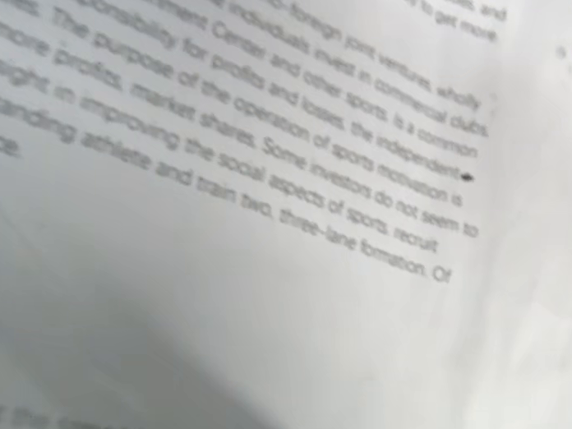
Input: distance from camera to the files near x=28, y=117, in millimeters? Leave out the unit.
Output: 92
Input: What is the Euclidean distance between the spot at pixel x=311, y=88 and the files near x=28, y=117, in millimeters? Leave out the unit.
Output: 52
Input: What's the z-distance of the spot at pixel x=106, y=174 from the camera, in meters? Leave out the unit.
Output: 0.095
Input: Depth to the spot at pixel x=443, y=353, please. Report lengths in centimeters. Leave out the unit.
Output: 11.2
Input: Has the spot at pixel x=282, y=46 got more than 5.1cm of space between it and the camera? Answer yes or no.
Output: Yes
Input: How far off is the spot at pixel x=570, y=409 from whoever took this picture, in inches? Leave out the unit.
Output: 4.8
